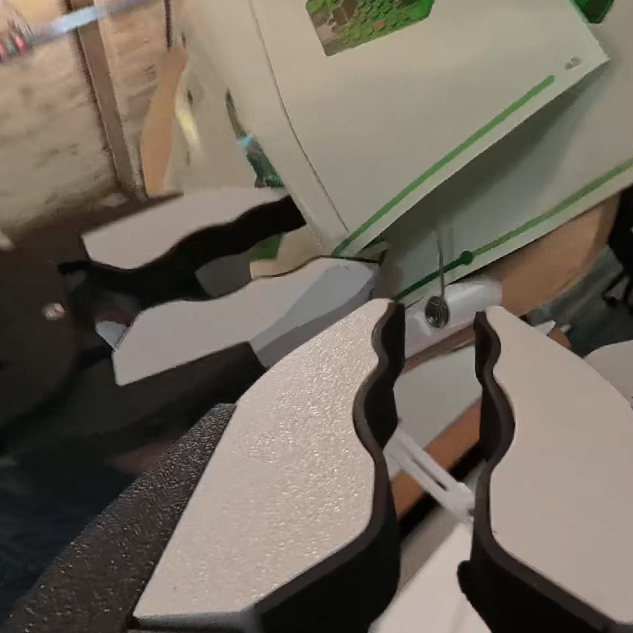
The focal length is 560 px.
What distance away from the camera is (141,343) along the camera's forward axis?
19.2 centimetres

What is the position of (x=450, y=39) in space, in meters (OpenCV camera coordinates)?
(0.045, -0.088, 0.180)

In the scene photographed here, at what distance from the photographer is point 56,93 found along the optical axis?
15.296 feet

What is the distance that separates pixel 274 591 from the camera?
65mm

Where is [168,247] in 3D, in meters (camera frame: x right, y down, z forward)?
(-0.048, -0.023, 0.216)

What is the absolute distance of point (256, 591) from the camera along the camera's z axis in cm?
6.6

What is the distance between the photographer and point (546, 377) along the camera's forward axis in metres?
0.093

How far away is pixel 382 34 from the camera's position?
0.649 ft

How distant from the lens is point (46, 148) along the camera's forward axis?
17.071ft

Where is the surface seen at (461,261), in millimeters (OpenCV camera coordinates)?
(55, -19, 198)

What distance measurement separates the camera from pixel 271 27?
236 mm

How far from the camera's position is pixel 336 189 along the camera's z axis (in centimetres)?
20.4
